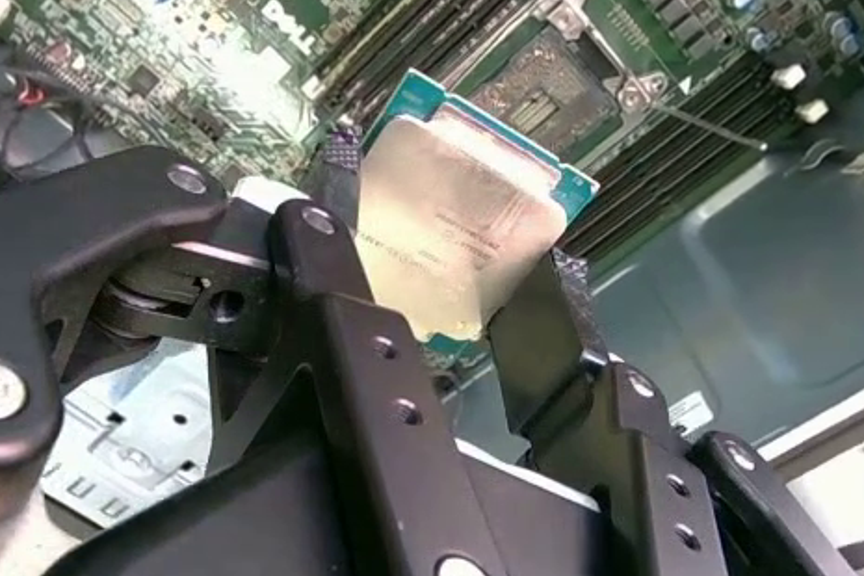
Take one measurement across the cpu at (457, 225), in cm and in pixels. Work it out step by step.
True size ≈ 4.0 cm
Opposite edges: (363, 160), (524, 272)
Size in the image = √((524 − 363)² + (272 − 160)²) = 196 px
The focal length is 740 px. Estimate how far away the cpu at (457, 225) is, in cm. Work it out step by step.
Depth = focal length × true size / size in the image = 740 × 4.0 / 196 = 15.1 cm
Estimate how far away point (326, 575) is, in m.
0.065
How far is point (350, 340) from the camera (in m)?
0.084
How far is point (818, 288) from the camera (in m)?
0.270
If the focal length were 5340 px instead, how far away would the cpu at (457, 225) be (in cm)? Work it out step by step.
Depth = focal length × true size / size in the image = 5340 × 4.0 / 196 = 109.0 cm
